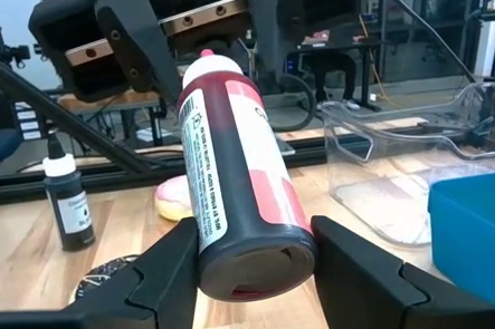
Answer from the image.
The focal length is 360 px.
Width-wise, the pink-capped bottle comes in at 2.9 cm.
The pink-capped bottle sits 8.7 cm from the camera.
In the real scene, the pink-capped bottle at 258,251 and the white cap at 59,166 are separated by 30.2 cm, point to point.
